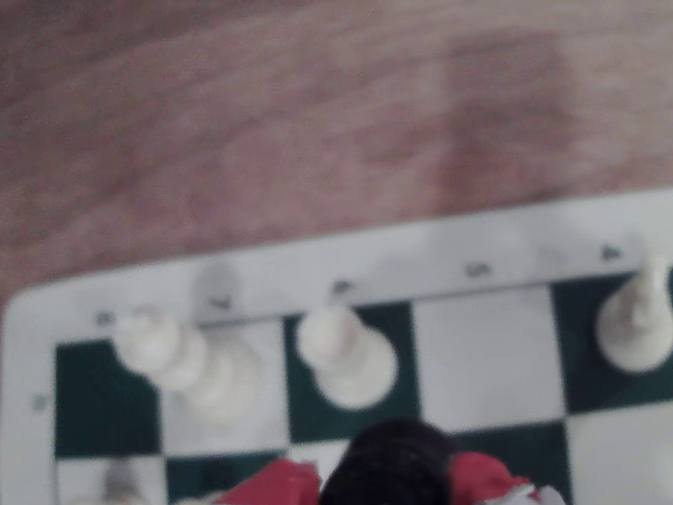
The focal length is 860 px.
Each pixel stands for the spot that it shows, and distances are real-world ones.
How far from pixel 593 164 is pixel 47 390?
0.177 metres

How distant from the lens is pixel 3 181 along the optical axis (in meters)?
0.280

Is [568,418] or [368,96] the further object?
[368,96]

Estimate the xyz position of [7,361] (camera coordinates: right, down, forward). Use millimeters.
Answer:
(-106, 33, 254)

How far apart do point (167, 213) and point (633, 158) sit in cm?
14.1

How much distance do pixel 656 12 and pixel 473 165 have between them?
0.084 metres

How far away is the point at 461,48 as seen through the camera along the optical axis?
260 millimetres

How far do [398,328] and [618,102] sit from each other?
0.313 feet

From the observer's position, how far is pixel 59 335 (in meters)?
0.253

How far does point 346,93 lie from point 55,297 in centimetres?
11.2

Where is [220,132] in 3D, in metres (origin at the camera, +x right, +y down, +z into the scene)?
(-0.037, -0.038, 0.267)

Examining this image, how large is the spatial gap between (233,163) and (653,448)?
14.9 centimetres

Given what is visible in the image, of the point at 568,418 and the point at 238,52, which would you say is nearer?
the point at 568,418

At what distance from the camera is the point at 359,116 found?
258mm

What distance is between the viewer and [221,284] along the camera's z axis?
0.248 meters

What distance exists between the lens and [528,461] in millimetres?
213

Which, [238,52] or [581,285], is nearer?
[581,285]

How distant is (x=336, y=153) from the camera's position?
0.838ft

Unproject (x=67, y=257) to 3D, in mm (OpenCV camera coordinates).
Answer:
(-86, 1, 263)

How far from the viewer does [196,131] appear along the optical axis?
269 millimetres

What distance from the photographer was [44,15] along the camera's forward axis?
0.305 metres
